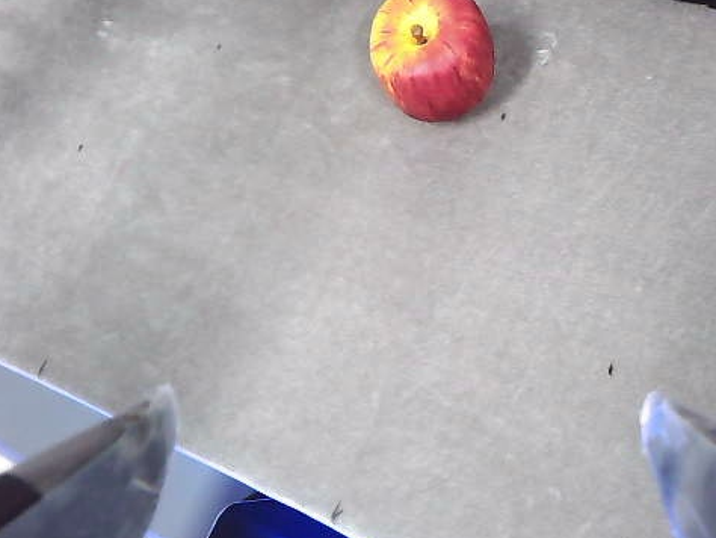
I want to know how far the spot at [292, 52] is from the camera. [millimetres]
476
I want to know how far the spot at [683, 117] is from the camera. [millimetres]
376
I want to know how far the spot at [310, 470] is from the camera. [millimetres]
376
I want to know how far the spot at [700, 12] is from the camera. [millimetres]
393
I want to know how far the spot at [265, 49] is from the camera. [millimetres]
484
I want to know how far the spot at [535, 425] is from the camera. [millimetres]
347
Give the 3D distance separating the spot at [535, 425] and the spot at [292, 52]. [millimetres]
297
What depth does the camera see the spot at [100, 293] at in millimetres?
456
